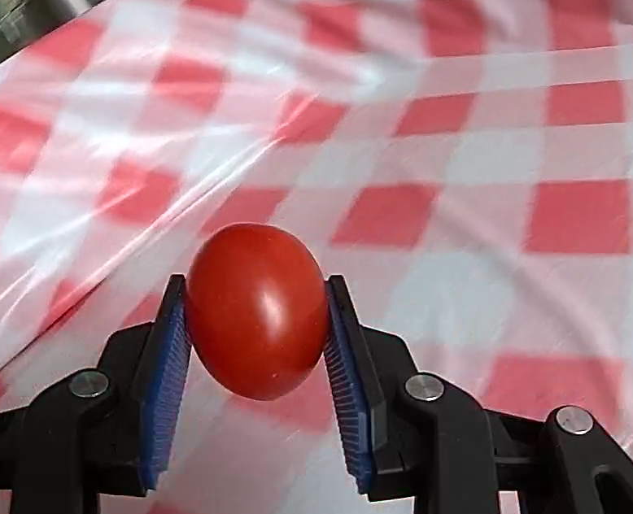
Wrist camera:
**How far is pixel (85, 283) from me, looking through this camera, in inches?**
Approximately 13.4 in.

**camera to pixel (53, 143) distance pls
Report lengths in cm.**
33.5 cm.

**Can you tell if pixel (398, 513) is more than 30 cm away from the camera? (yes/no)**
no

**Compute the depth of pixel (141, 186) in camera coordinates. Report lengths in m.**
Maybe 0.370 m.

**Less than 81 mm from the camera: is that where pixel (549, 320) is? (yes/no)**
no

